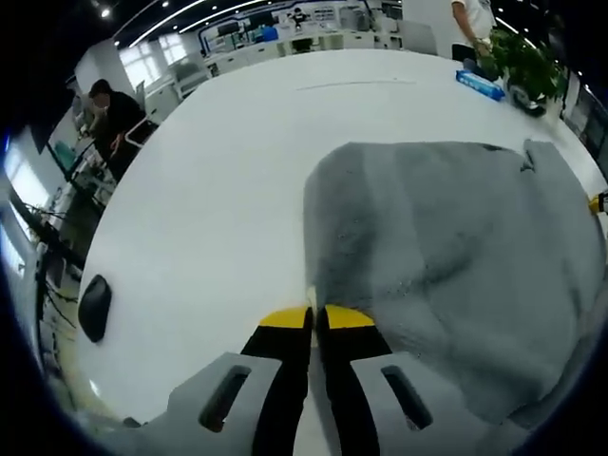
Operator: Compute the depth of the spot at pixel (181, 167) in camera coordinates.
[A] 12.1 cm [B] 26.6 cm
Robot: B
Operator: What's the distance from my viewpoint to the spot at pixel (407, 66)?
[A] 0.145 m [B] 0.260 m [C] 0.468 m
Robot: C
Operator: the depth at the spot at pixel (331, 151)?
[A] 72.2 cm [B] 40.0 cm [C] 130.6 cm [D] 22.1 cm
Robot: D
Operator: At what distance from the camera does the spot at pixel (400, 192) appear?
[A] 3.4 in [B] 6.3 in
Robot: B
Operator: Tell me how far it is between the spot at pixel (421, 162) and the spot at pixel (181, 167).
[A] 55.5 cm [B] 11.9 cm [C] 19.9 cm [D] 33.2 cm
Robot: D
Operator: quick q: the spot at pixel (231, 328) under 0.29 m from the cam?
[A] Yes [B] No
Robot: A
